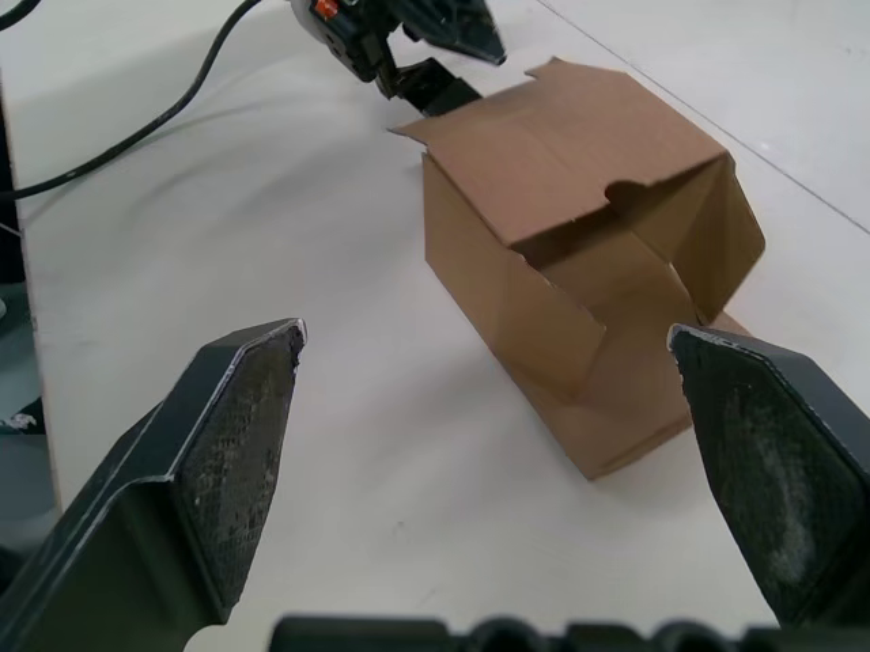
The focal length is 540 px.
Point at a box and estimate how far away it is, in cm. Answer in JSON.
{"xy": [645, 238], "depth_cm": 25.8}
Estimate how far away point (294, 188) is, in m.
0.294
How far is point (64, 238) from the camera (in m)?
0.291
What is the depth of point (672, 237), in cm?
24.4
